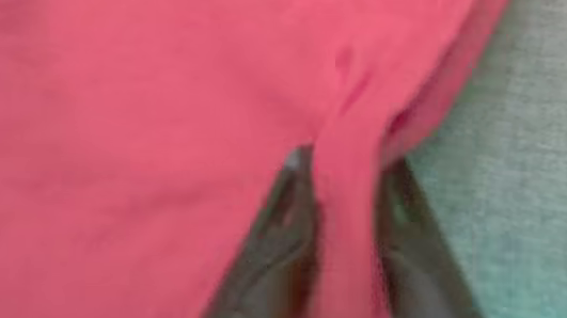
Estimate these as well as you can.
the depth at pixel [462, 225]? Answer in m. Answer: About 0.095 m from the camera.
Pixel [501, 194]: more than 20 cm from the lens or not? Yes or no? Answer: no
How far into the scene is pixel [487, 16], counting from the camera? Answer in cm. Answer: The camera is 11.4 cm from pixel [487, 16].
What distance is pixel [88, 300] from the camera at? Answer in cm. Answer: It's 9.2 cm away.
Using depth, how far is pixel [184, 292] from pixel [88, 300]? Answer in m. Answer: Around 0.016 m, point to point.
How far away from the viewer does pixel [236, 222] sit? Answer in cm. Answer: It's about 9.6 cm away.
